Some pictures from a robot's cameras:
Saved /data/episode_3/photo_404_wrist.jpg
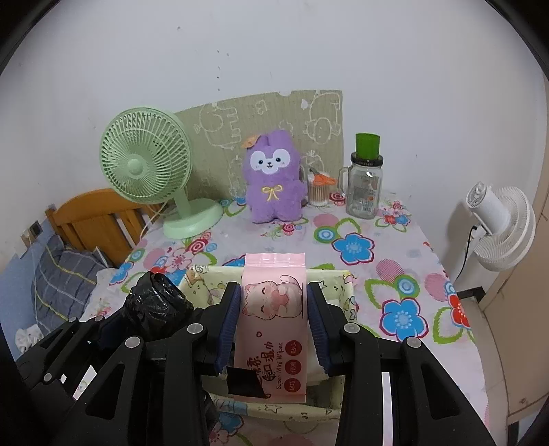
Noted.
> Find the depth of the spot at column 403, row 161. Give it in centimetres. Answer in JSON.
{"value_cm": 49.6}
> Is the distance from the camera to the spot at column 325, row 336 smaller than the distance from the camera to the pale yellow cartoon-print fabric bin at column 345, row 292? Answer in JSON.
{"value": true}
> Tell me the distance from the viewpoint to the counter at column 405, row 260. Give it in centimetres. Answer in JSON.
{"value_cm": 33.9}
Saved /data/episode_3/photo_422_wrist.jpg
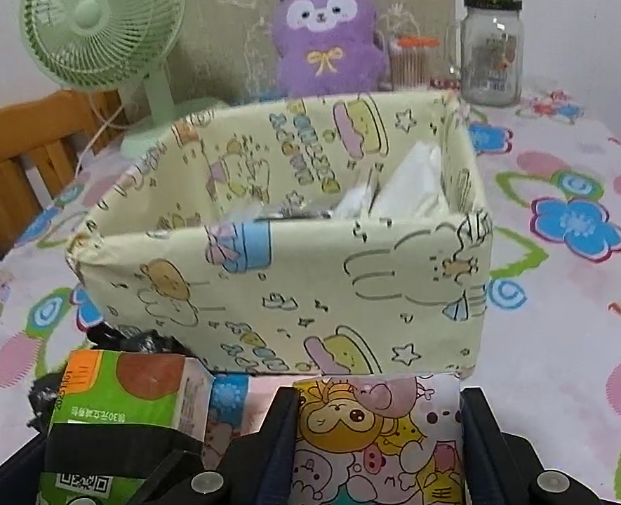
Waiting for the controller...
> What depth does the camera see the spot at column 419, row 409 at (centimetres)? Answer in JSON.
{"value_cm": 10.5}
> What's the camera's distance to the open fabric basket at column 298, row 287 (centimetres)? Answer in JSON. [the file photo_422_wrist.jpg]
{"value_cm": 17.8}
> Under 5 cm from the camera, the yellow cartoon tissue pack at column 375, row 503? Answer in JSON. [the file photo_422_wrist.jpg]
{"value": false}
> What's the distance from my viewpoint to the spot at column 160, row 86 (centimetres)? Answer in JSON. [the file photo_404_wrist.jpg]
{"value_cm": 41.7}
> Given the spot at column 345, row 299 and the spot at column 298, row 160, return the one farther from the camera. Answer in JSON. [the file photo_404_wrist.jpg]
{"value": "spot at column 298, row 160"}
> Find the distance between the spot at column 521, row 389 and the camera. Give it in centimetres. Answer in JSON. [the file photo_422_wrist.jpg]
{"value_cm": 19.2}
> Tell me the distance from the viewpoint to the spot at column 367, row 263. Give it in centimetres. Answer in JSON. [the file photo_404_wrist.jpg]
{"value_cm": 35.0}
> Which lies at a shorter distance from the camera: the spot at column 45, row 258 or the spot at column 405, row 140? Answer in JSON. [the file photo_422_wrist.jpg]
{"value": "spot at column 405, row 140"}
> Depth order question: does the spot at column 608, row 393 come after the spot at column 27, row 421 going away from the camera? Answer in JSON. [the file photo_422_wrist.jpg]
{"value": false}
